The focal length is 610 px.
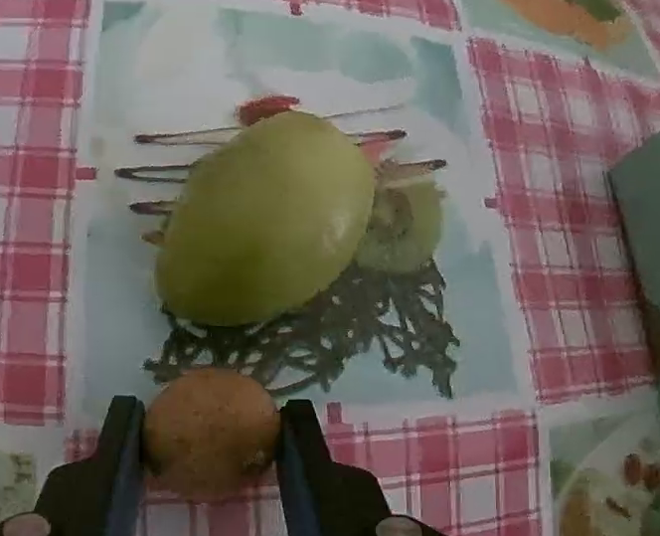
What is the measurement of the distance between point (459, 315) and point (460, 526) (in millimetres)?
56

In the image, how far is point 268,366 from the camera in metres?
0.141

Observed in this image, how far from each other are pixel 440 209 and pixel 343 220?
2.28 inches

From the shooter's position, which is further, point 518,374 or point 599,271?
point 599,271

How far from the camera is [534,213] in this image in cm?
19.0

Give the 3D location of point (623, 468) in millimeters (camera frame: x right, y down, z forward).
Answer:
(96, 62, 171)

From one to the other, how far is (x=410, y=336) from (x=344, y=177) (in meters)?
0.051

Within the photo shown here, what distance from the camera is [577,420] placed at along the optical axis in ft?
0.555

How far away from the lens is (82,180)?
0.458ft

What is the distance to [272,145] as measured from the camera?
0.401 ft

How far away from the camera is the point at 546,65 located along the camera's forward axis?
0.700ft

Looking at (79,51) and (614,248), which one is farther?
(614,248)

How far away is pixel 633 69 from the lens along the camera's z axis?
0.239 m

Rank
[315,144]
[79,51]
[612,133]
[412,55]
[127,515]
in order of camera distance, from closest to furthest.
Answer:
[127,515], [315,144], [79,51], [412,55], [612,133]

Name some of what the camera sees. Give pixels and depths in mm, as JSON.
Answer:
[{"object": "kiwi", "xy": [211, 443], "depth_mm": 107}, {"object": "green fruit", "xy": [268, 222], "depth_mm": 119}]

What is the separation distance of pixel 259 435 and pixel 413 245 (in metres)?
0.077

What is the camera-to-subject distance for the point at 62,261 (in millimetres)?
131

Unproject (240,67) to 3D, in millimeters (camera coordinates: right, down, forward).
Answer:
(-24, -57, 165)
